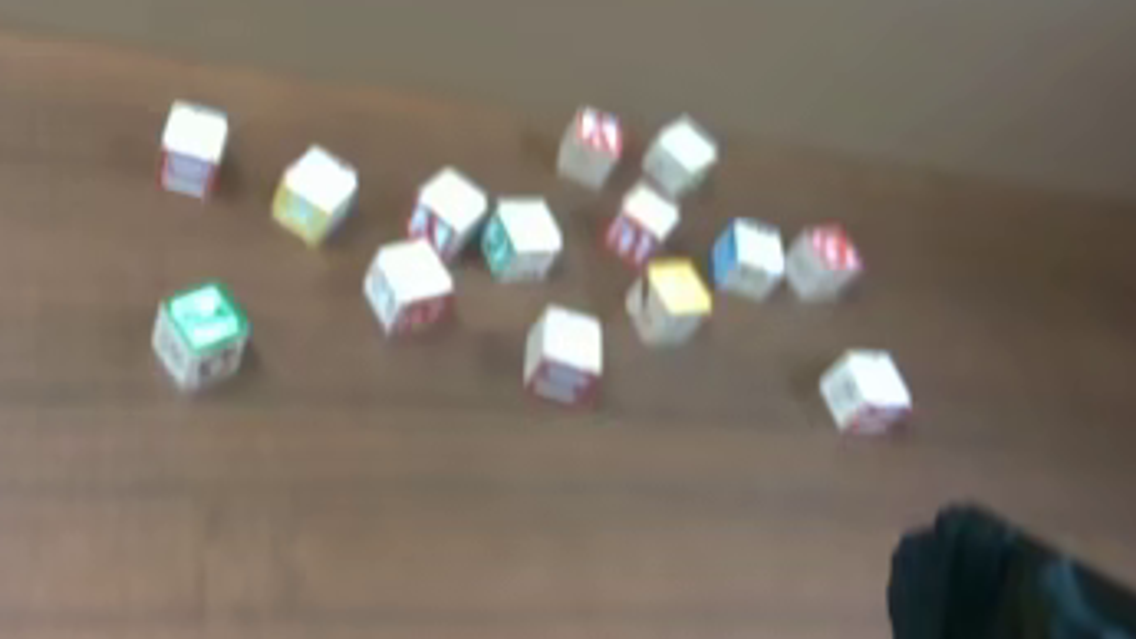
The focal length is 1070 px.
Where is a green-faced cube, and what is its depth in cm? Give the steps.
Position in the image: (202, 327)
Edges: (156, 354), (245, 319)
Size in the image = √((245 - 156)² + (354 - 319)²) = 96 px
Real size ≈ 4.3 cm
Distance from the camera = focal length × real size / size in the image = 1070 × 4.3 / 96 = 47.9 cm
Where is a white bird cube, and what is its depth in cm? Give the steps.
Position in the image: (861, 387)
Edges: (845, 353), (883, 430)
Size in the image = √((883 - 845)² + (430 - 353)²) = 86 px
Real size ≈ 4.5 cm
Distance from the camera = focal length × real size / size in the image = 1070 × 4.5 / 86 = 56.0 cm
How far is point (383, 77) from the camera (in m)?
0.663
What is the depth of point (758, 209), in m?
0.693
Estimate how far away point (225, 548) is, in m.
0.431
